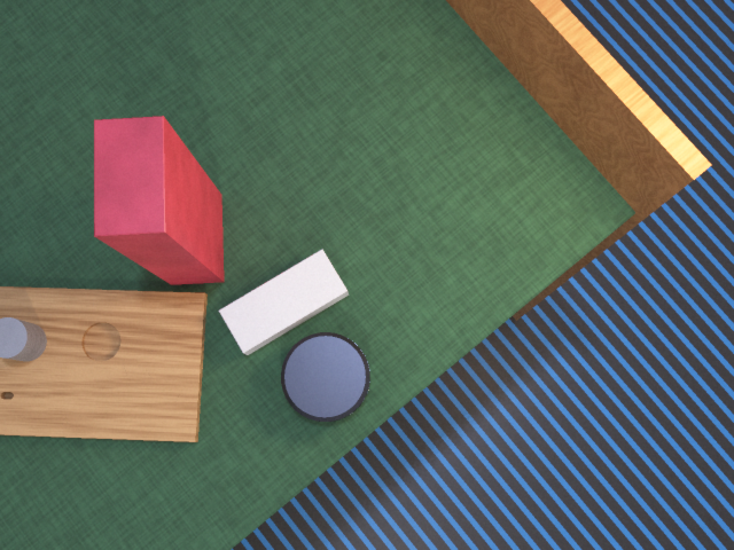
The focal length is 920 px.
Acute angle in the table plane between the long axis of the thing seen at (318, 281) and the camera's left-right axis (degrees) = 31
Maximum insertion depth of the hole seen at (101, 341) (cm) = 0.7
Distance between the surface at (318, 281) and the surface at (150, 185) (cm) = 24.6
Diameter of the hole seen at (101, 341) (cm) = 3.8
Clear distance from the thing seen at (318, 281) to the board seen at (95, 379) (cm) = 1.8
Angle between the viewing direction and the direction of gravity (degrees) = 9
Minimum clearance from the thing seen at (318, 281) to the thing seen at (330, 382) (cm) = 1.7
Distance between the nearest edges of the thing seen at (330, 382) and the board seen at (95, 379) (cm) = 8.1
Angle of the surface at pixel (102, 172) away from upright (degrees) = 90
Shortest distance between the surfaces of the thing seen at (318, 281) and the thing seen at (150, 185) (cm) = 2.8
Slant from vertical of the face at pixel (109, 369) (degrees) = 90
